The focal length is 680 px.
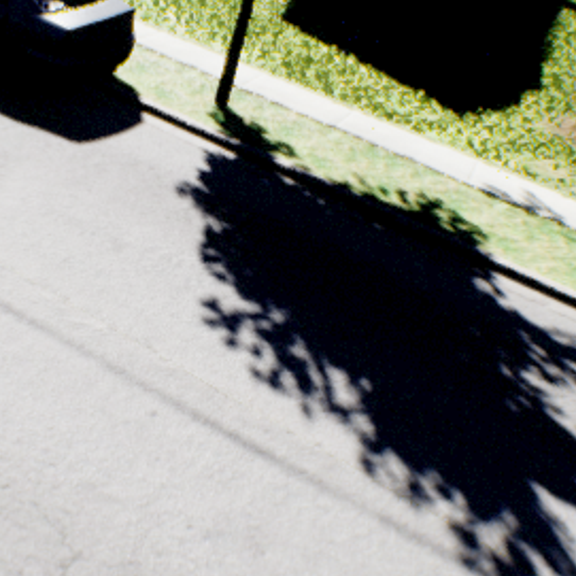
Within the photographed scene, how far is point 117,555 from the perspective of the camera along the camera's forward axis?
4310 millimetres

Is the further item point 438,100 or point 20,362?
point 438,100

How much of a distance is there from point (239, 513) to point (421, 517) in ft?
4.81

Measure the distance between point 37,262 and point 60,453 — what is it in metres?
2.28

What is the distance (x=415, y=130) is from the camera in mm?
12442

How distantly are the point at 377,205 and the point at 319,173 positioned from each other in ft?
3.04

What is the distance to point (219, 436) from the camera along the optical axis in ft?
17.7

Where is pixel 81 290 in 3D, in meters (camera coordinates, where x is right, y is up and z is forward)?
(-1.97, -0.02, 6.21)

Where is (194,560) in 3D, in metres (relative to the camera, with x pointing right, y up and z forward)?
(-0.64, -1.78, 4.49)

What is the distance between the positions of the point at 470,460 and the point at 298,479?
1.67m

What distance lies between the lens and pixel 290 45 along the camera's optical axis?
14.3 meters

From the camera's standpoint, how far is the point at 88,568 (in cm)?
417

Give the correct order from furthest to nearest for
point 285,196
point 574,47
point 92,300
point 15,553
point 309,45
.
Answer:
point 574,47, point 309,45, point 285,196, point 92,300, point 15,553

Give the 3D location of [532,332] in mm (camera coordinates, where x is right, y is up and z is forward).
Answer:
(2643, -481, 8225)

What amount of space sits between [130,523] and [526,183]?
924 cm

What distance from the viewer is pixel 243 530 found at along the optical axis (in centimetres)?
481

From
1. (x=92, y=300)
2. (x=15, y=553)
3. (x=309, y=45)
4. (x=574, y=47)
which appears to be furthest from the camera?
(x=574, y=47)

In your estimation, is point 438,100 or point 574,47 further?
point 574,47

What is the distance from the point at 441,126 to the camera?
42.9 feet

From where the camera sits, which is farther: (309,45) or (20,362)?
(309,45)

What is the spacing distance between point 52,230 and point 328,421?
11.1 feet

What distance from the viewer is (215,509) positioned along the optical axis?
486 cm

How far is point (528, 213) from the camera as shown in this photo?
35.1 ft
